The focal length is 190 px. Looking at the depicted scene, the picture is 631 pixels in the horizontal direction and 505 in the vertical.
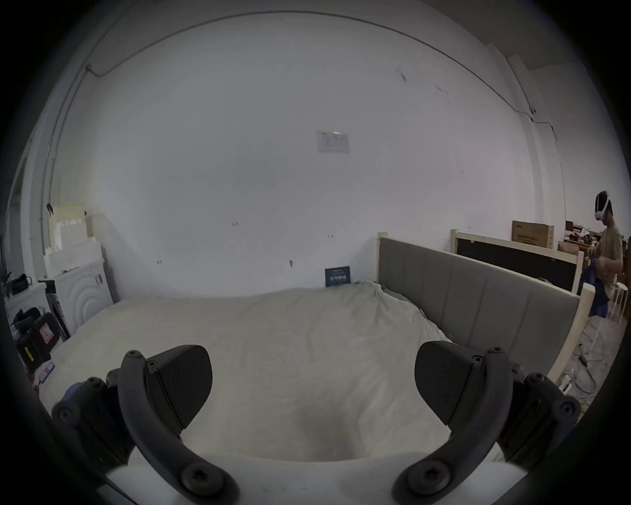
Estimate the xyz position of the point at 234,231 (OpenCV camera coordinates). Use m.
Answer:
(-0.524, -0.135, 1.120)

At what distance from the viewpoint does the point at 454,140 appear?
1.261m

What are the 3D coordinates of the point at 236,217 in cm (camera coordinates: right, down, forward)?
(-50.5, -22.6, 110.7)

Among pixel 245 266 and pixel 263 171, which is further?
pixel 245 266

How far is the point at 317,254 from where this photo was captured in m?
1.241

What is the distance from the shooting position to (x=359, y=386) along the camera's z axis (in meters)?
0.438

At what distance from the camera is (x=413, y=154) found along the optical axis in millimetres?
1227

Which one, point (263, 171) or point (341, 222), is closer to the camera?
point (263, 171)

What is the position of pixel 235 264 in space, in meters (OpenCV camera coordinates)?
(-0.526, 0.077, 1.155)

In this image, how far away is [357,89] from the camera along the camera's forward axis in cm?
105.2

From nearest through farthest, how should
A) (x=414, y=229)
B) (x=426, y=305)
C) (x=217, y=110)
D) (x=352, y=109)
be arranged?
(x=426, y=305) < (x=217, y=110) < (x=352, y=109) < (x=414, y=229)

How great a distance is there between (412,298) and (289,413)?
2.423 ft

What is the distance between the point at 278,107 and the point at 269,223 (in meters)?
0.816

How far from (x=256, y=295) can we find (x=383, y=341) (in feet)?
2.772

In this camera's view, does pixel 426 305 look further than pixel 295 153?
No

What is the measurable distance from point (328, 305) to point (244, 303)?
0.492 m

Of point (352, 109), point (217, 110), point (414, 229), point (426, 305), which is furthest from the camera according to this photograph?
point (414, 229)

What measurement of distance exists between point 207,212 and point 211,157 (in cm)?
36.7

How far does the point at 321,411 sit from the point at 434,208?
159.6cm

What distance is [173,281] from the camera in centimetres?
108.9

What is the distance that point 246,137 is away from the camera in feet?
3.330

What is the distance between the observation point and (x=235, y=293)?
46.63 inches

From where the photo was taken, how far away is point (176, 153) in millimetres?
936
